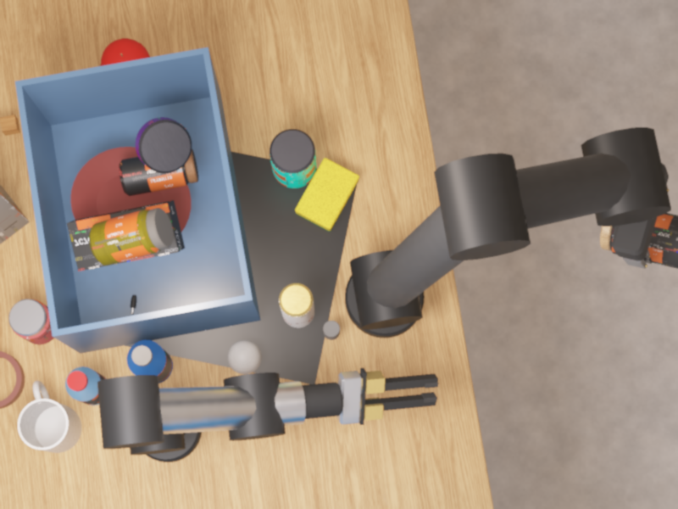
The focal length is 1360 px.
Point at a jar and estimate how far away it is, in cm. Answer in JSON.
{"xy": [31, 321], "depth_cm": 214.0}
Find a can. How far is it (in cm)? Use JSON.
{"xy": [297, 304], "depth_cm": 211.2}
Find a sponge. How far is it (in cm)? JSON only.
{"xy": [327, 194], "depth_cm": 225.4}
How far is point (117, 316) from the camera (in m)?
2.241
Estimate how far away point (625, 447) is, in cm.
294.6
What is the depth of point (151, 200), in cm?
222.7
